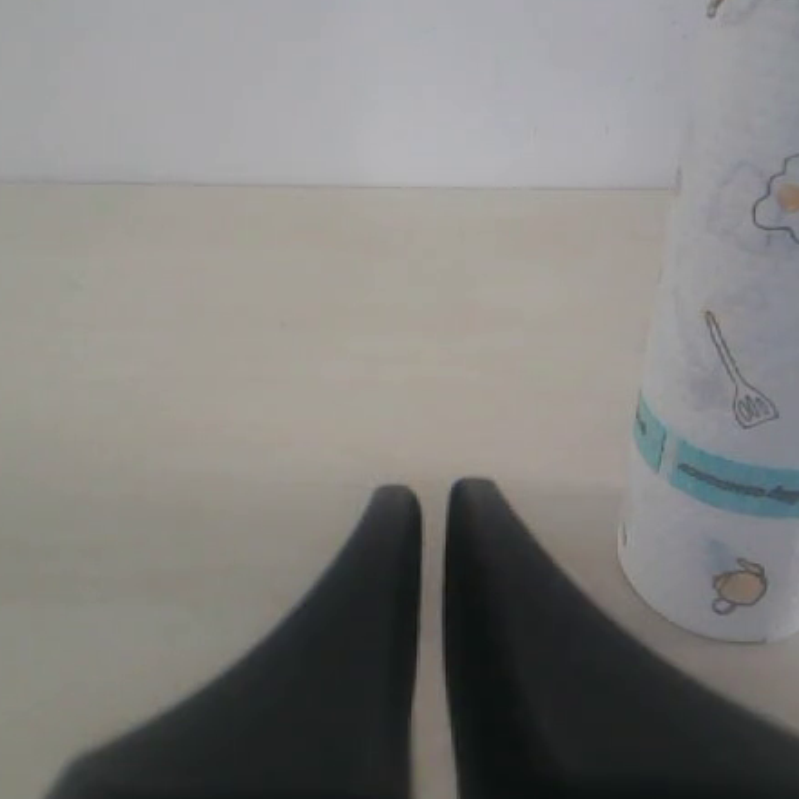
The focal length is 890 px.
Operator: Check whether the end effector's approach axis comes within 2 inches of the roll seen at (790,299).
Robot: no
Operator: How far is the roll seen at (790,299) from me, looking through this camera (inches)?
Robot: Depth: 10.1 inches.
